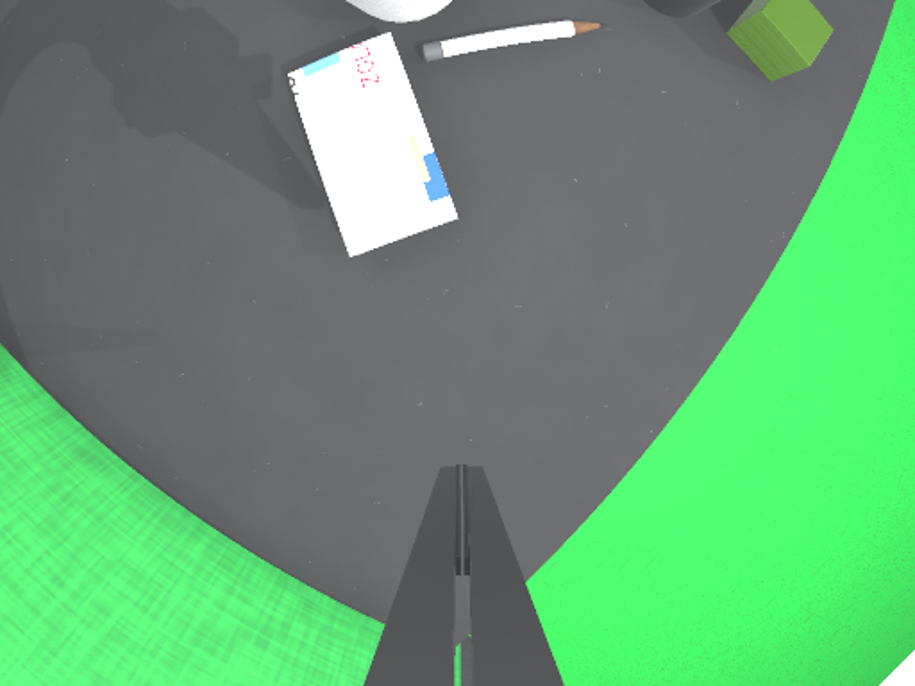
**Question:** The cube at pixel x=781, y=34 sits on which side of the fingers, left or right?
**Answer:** The cube at pixel x=781, y=34? right.

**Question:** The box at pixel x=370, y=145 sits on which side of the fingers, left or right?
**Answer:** The box at pixel x=370, y=145? left.

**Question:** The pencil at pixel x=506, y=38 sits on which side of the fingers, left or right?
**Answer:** The pencil at pixel x=506, y=38? right.

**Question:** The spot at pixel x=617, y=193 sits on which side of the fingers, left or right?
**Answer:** The spot at pixel x=617, y=193? right.

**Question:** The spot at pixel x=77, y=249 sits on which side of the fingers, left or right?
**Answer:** The spot at pixel x=77, y=249? left.

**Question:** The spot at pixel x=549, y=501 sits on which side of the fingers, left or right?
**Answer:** The spot at pixel x=549, y=501? right.

